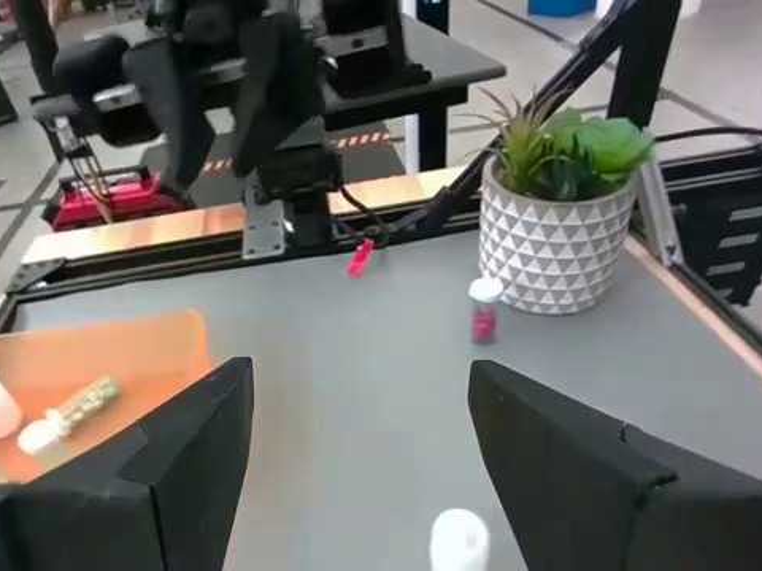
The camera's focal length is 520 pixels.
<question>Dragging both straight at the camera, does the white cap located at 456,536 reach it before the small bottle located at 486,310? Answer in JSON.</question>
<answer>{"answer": "yes"}</answer>
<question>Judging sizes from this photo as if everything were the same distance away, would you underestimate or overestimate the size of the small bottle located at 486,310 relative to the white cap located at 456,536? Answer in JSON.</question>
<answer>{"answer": "underestimate"}</answer>
